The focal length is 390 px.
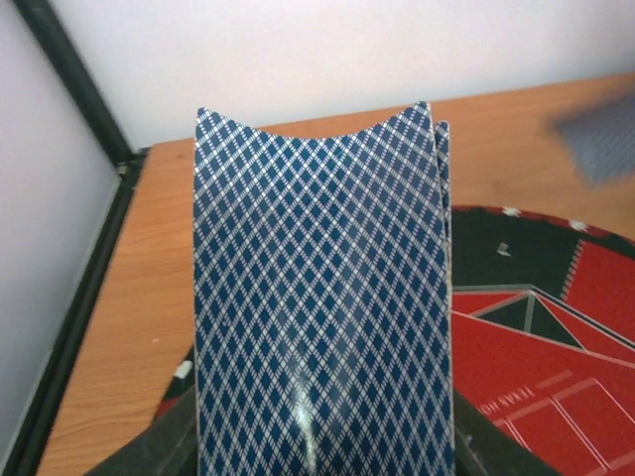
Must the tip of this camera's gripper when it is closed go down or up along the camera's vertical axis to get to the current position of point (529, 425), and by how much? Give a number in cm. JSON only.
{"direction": "down", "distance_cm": 9.0}

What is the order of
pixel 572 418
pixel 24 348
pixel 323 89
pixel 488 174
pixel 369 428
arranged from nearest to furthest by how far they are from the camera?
pixel 369 428
pixel 572 418
pixel 24 348
pixel 488 174
pixel 323 89

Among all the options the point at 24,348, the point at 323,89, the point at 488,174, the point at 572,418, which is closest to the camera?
the point at 572,418

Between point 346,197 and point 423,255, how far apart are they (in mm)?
18

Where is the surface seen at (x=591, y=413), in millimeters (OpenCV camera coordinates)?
(186, 116, 257)

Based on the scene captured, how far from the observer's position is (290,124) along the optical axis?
0.558 metres

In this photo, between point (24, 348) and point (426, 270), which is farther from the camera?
point (24, 348)

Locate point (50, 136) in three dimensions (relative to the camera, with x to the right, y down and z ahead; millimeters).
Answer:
(-311, -121, 452)

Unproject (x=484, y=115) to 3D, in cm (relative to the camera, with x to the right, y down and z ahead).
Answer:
(22.8, -16.6, 51.6)

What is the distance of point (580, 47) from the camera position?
1.757ft

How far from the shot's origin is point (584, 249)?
0.348m

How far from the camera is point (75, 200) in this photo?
1.590 feet

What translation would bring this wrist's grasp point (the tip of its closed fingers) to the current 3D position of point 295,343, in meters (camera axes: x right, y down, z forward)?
(-0.005, -0.016, -0.027)

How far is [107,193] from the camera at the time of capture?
0.559m

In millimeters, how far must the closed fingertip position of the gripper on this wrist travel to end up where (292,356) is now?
31

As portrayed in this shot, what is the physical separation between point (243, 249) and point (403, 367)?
0.115 feet

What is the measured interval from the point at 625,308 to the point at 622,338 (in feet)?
0.096

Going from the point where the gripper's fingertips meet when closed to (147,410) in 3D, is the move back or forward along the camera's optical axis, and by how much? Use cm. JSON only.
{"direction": "forward", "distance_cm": 20.0}

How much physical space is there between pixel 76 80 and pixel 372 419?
0.566m

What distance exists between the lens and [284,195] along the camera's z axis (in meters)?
0.075

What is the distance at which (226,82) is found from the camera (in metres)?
0.526

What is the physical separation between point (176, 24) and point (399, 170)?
499mm

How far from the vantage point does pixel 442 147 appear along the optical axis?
0.242 feet

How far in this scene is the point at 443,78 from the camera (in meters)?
0.551

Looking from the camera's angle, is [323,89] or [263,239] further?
[323,89]

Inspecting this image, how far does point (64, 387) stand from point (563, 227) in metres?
0.491

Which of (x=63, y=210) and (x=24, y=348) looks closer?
(x=24, y=348)
